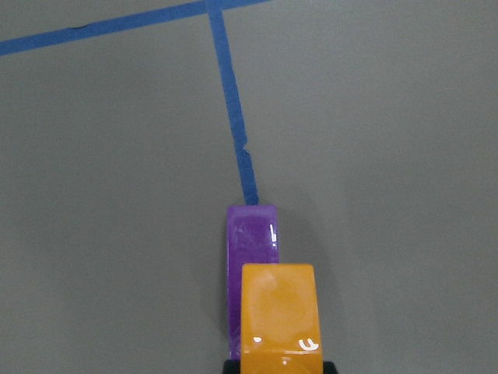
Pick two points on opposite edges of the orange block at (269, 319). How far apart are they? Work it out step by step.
Real size ≈ 3.2 cm
Opposite edges: (241, 319), (318, 319)
Apparent size = 318 - 241 = 77 px
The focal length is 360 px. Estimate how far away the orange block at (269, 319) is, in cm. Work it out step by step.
Distance = focal length · real size / apparent size = 360 · 3.2 / 77 = 15.0 cm
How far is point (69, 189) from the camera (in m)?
0.25
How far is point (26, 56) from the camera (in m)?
0.25
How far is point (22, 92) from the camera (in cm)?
25.2
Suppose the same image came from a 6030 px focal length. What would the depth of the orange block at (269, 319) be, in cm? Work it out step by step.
Distance = focal length · real size / apparent size = 6030 · 3.2 / 77 = 250.6 cm
